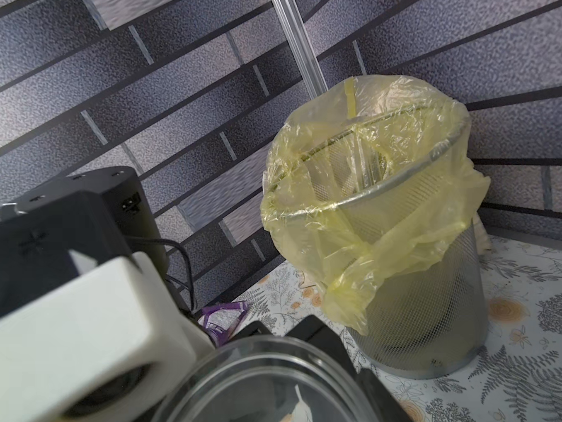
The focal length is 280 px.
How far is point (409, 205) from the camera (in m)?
0.243
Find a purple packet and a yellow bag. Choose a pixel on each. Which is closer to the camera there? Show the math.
Purple packet: pixel (224, 316), depth: about 63.7 cm
Yellow bag: pixel (375, 189), depth: about 23.6 cm
Depths: 23.6 < 63.7
Closer: yellow bag
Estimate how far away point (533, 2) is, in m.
0.333
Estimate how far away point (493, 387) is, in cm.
31.8
